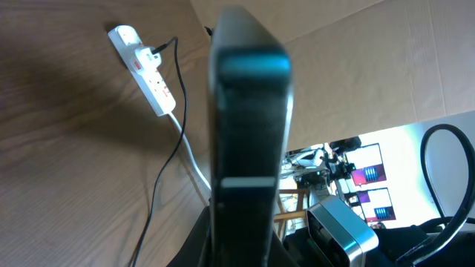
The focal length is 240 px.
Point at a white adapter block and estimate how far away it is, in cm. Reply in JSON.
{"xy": [124, 37], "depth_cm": 49.8}
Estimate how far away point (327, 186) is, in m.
2.269
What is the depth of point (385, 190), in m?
2.814
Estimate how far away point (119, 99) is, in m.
0.481
